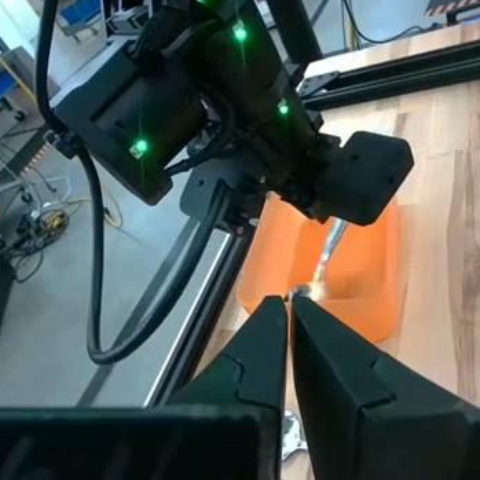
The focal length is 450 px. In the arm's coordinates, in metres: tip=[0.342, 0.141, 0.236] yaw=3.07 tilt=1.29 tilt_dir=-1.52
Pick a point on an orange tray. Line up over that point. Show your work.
Orange tray: pixel (361, 301)
Spot straight below the gripper: below the image
Offset right in the image ≈ 0.003 m
Offset up in the image ≈ 0.154 m
Image right, in the arm's axes = (cos(yaw), sin(yaw)) = (cos(3.07), sin(3.07)) = (-0.997, 0.072)
Image up, in the arm's axes = (-sin(yaw), cos(yaw)) = (-0.072, -0.997)
Move = offset right * image right + offset up * image up = 0.003 * (-0.997, 0.072) + 0.154 * (-0.072, -0.997) = (-0.014, -0.153) m
Goal = tip + move = (0.342, 0.141) + (-0.014, -0.153) = (0.328, -0.012) m
Length of the move = sqrt((-0.014)^2 + (-0.153)^2) = 0.154 m
Already lined up (within 0.02 m)? 0.154 >= 0.02, so no
